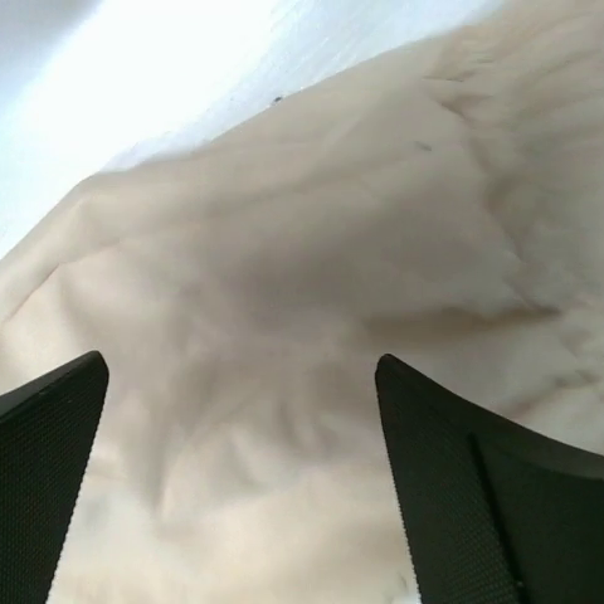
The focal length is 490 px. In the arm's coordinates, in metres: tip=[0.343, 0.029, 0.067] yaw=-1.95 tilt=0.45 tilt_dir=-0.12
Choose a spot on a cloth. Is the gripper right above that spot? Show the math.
Cloth: at (298, 316)
Going straight down, the gripper lands at: (262, 291)
Offset right in the picture ≈ 0.015 m
Offset up in the picture ≈ -0.010 m
Picture right, in the arm's axes = (cos(yaw), sin(yaw)) = (cos(-1.95), sin(-1.95)) = (-0.370, -0.929)
Picture up, in the arm's axes = (-sin(yaw), cos(yaw)) = (0.929, -0.370)
Move = offset right × picture right + offset up × picture up = 0.015 × (-0.370, -0.929) + (-0.010) × (0.929, -0.370) = (-0.015, -0.010) m
Target = tip + move = (0.343, 0.029) + (-0.015, -0.010) = (0.328, 0.019) m
Length of the move = √((-0.015)² + (-0.010)²) = 0.018 m
Lined up (within 0.02 m)? 0.018 < 0.02, so yes
